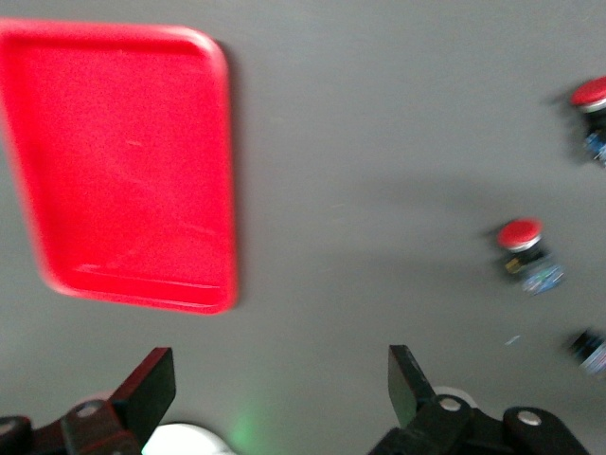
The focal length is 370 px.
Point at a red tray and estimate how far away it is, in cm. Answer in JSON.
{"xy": [124, 160], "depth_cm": 44.4}
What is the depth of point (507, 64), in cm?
34.8
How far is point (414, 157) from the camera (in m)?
0.394
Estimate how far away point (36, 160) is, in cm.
44.3
